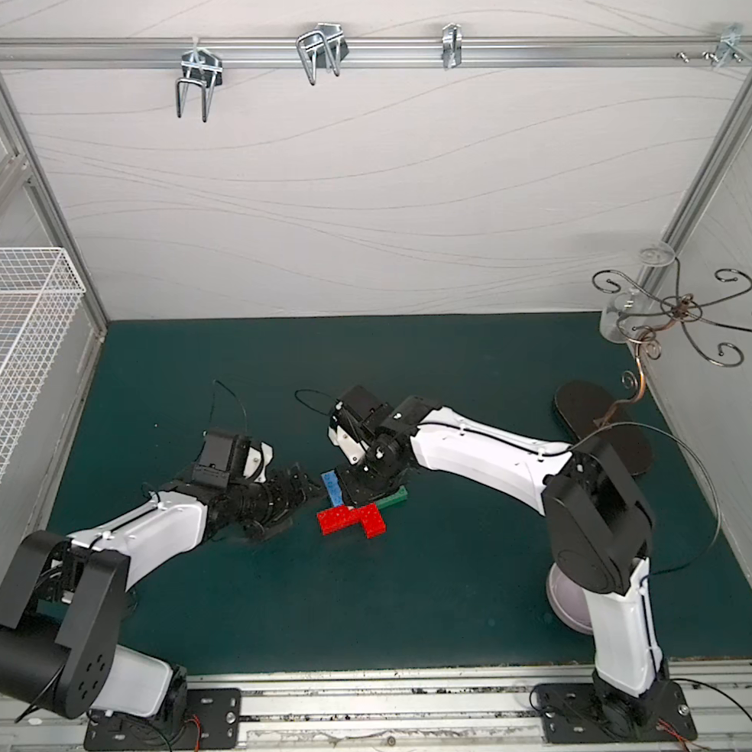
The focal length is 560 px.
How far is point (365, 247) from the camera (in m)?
1.15
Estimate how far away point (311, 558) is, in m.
0.90
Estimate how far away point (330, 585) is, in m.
0.87
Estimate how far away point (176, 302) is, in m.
1.22
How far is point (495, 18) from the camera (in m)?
0.81
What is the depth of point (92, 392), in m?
1.11
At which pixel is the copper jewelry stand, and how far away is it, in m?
(612, 430), 1.040 m
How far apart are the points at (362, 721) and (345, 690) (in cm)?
4.4
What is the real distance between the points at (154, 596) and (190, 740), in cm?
20.5
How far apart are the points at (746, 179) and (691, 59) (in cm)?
25.5
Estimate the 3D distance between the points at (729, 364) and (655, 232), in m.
0.49
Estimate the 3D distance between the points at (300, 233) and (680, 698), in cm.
96.8
